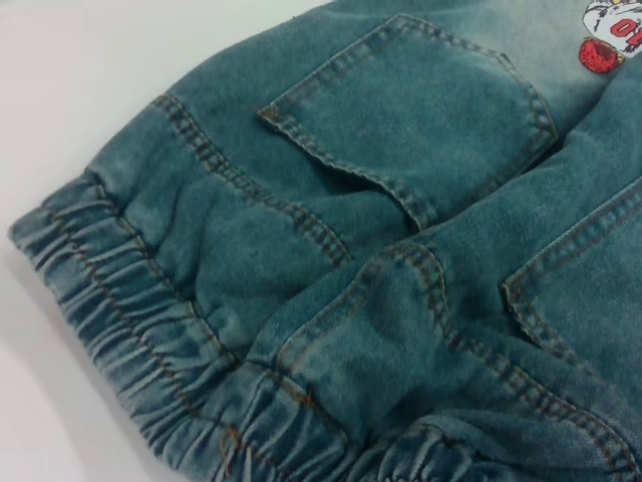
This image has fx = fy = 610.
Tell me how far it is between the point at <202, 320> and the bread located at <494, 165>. Bread not found.
Guess how far the waist located at <130, 301> is from the lens. Roughly 9.7 inches.
What is the distance between the point at <566, 165> and the point at <414, 56>, measured point to point? Roughly 4.1 inches.
